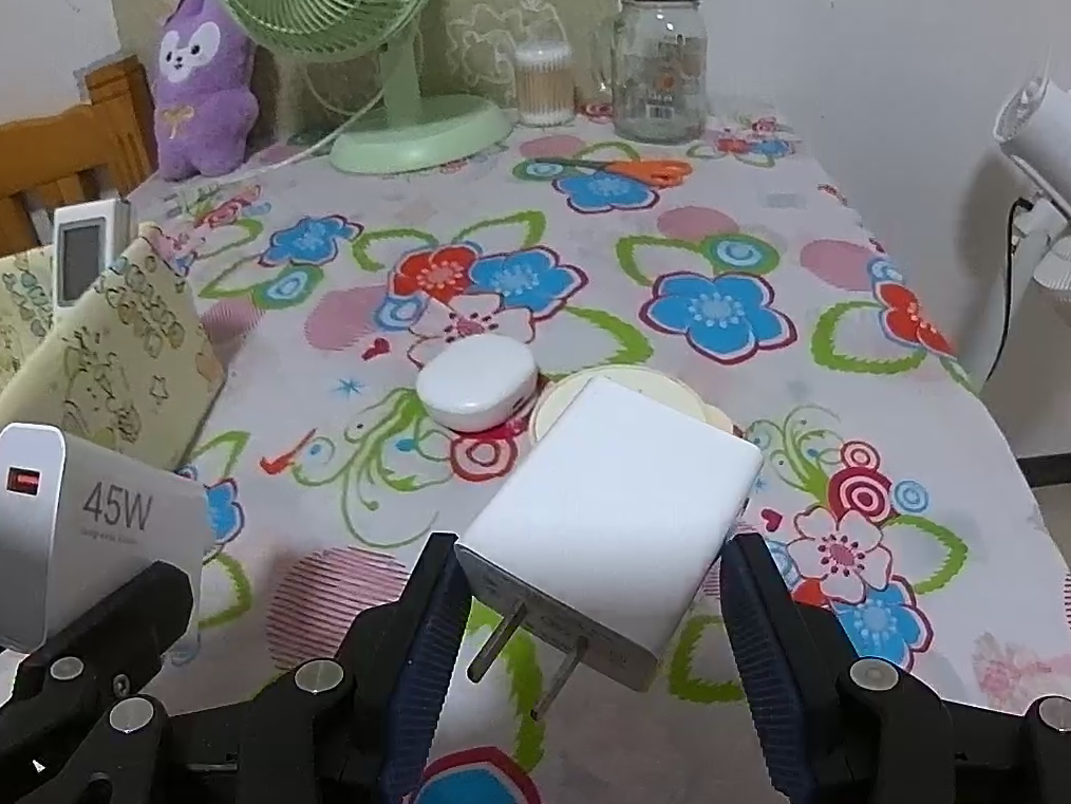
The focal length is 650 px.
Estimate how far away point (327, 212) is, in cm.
46.4
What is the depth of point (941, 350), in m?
0.313
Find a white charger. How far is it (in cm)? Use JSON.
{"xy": [617, 524], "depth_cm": 10.7}
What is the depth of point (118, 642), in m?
0.094
